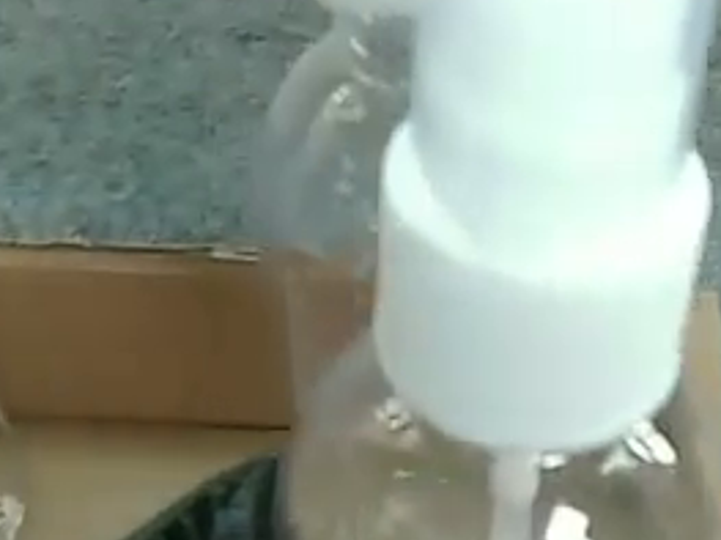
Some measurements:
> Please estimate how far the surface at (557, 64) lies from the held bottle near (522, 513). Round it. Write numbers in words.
Four centimetres
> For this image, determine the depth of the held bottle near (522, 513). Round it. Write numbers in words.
Nine centimetres
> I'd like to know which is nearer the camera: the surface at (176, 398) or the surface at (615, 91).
The surface at (615, 91)
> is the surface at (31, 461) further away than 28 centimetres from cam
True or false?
False
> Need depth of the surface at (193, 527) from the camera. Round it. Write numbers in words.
Eleven centimetres
